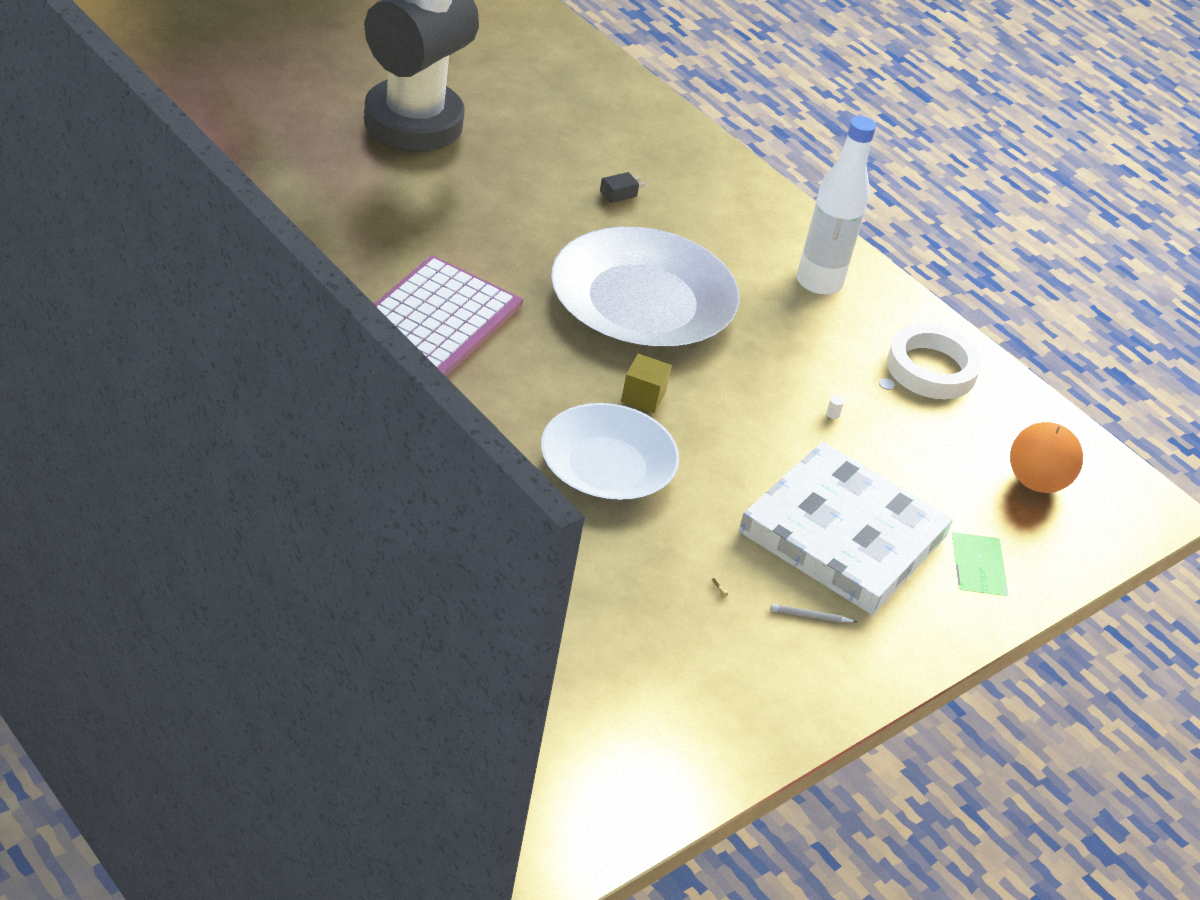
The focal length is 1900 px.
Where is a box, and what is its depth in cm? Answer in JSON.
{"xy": [846, 526], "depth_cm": 200.5}
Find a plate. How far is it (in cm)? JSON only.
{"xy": [610, 451], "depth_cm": 207.5}
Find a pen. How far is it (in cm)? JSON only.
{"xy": [809, 613], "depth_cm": 193.6}
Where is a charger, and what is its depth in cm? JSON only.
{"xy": [620, 187], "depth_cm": 241.1}
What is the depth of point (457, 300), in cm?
220.7
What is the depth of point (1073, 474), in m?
2.094
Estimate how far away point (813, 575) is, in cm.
197.9
